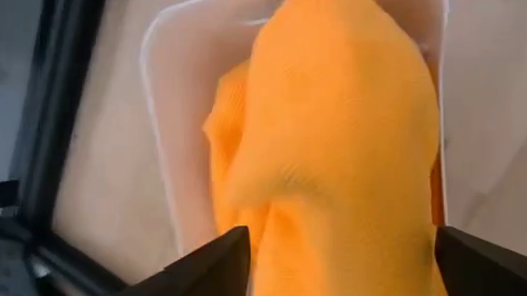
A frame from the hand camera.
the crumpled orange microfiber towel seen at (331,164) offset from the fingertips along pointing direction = 2.0 cm
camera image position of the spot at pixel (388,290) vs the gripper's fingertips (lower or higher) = lower
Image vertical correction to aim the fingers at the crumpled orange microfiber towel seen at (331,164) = up
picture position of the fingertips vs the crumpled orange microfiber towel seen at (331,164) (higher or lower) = lower
